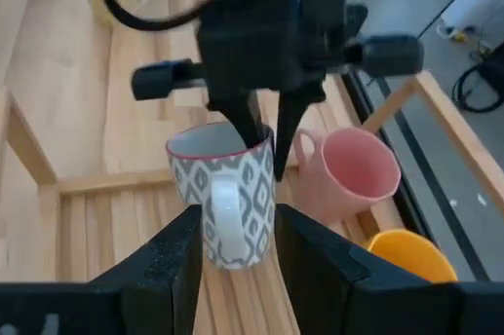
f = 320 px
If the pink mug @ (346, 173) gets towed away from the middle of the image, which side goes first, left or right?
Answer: right
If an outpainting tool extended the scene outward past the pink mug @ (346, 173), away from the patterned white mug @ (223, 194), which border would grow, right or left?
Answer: right
